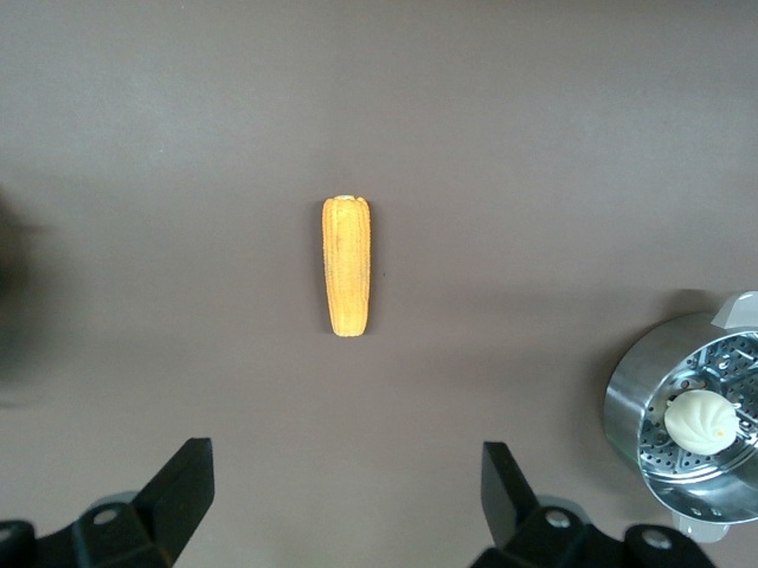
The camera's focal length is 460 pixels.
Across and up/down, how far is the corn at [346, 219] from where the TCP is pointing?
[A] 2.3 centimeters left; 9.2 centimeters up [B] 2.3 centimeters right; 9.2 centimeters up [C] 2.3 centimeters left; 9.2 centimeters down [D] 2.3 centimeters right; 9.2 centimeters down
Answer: A
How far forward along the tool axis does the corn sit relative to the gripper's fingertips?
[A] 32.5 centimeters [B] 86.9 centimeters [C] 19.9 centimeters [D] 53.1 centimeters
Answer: A
